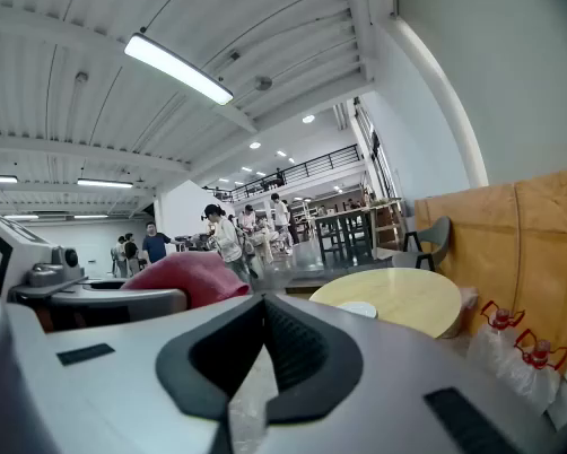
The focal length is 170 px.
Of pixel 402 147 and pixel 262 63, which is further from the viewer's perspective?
pixel 402 147

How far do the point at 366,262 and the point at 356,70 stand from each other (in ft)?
9.251

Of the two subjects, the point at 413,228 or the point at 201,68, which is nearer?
the point at 201,68

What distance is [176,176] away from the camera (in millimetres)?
3654

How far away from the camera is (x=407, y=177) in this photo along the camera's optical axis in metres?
2.156

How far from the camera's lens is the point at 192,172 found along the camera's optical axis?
133.54 inches

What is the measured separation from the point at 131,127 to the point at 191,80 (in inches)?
56.03

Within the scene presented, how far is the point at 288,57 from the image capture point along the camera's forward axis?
4.691 feet

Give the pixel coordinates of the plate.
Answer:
(359, 310)

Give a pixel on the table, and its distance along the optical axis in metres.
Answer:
(398, 297), 0.591 metres

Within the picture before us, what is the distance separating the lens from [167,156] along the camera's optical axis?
2796 mm

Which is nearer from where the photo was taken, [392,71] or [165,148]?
[392,71]

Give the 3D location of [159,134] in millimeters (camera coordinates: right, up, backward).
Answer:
(-2001, 1483, -2077)

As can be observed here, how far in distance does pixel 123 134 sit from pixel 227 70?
6.262ft

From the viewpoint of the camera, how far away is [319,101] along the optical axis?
2.134m

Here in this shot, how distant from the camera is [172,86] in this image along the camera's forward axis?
1.335 metres

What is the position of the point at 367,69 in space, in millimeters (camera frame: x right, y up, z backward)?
(1183, 2003, -1582)

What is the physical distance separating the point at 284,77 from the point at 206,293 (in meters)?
2.599

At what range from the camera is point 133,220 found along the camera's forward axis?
453.4cm
